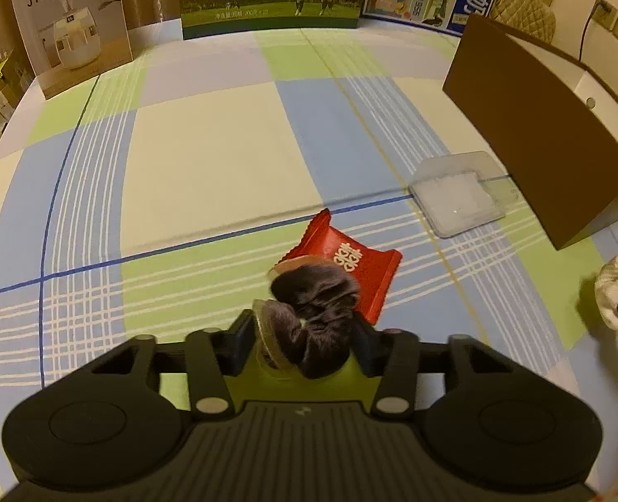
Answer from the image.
Q1. depth of point (91, 62)
I need it in inches.
A1. Somewhere near 10.2 in.

Q2. Quick check: how far is the red packet located at (347, 258) from the brown box located at (550, 146), in inches?
A2. ~8.7 in

Q3. Quick one: depth of the red packet located at (347, 258), in inches?
A3. Close to 6.6 in.

Q4. For this image, determine the depth of the brown box located at (550, 146). I need it in inches.
A4. That's 8.0 in.

Q5. How much farther into the scene does point (464, 66) lie than the checked tablecloth located at (208, 146), in inches?
A5. I'd say 1.7 in.

